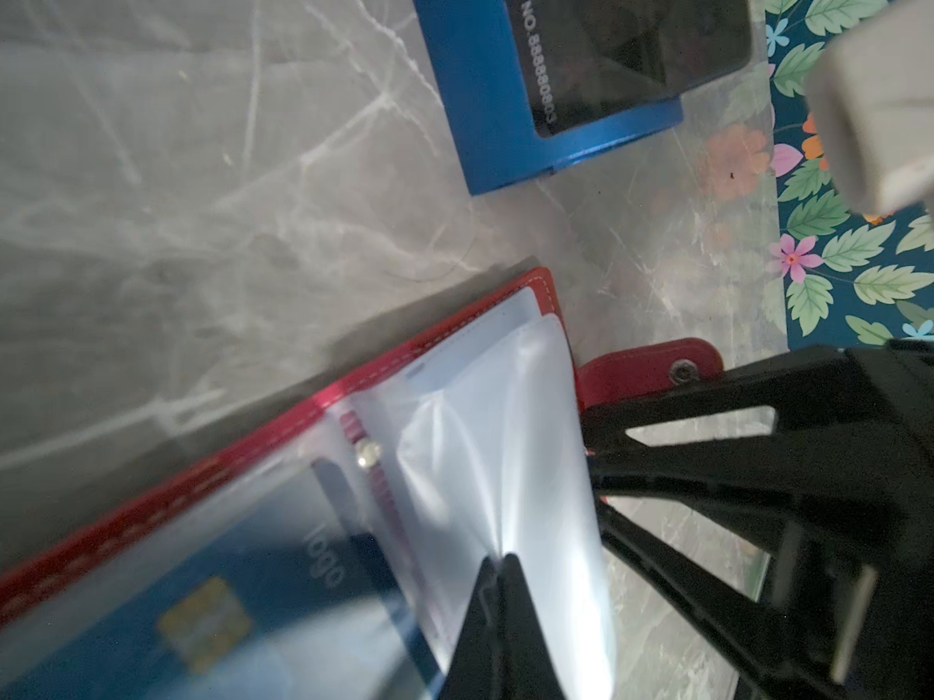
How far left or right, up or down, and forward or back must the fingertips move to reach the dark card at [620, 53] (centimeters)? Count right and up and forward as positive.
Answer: +2.7, +10.6, +5.4
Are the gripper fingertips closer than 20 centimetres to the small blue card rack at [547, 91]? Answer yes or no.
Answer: yes
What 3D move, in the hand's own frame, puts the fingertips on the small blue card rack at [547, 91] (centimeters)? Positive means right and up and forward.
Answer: +0.9, +9.8, +5.2
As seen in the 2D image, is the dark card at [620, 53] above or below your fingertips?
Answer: above
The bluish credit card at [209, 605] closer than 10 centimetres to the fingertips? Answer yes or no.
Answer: yes
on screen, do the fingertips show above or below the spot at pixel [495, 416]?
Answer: below
